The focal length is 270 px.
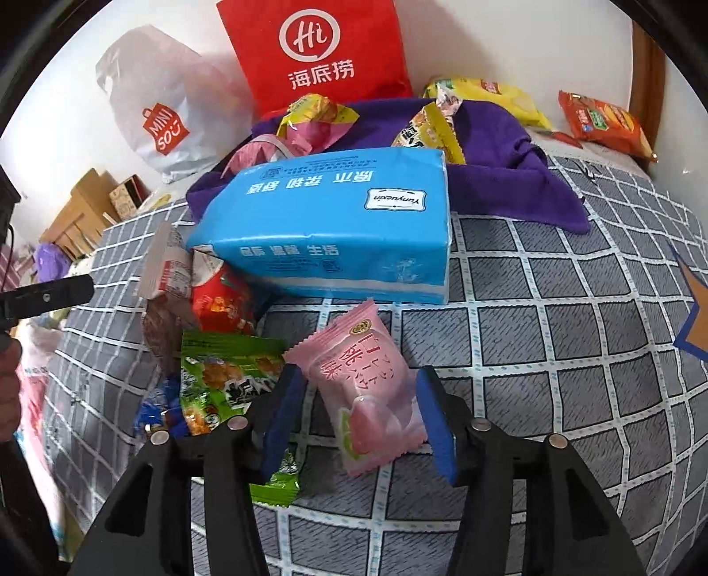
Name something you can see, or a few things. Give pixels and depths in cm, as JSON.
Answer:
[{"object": "pink peach-flavour pack", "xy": [367, 390], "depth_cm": 10.2}]

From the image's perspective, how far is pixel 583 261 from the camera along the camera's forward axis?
0.464ft

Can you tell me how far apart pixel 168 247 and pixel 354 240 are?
0.380ft

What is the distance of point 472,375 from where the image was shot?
12.2 cm

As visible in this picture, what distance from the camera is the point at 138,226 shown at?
291 mm

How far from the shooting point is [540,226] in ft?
0.543

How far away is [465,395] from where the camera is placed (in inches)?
4.63

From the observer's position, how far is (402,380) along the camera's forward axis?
10.6 cm

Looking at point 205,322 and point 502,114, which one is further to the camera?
point 502,114

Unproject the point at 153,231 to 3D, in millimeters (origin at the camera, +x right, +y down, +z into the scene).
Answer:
(-276, -94, 279)

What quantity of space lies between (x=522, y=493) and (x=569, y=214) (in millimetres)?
187

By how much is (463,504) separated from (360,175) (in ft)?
0.531

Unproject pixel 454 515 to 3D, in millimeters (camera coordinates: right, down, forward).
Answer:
(39, 88, 81)

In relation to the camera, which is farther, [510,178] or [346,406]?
[510,178]

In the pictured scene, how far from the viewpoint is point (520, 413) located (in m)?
0.105

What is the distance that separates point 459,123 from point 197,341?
329 mm

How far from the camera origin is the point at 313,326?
154 mm

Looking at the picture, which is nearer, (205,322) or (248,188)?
(205,322)
